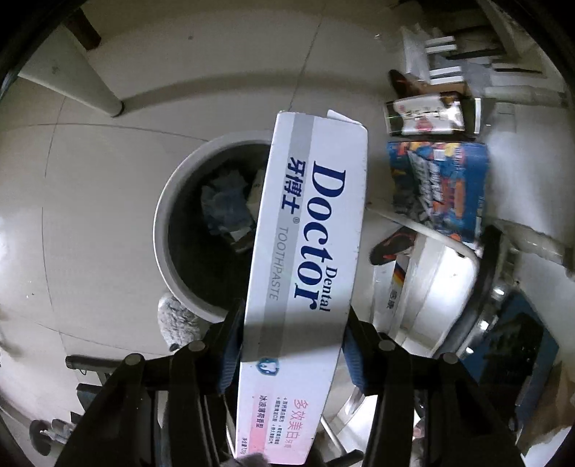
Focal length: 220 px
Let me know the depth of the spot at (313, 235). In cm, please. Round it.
9
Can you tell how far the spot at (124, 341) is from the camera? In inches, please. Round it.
18
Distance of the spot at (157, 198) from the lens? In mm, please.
430
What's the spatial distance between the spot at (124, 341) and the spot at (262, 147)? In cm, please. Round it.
65
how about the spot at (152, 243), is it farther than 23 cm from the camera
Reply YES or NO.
YES.
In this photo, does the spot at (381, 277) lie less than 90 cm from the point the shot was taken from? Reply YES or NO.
YES.
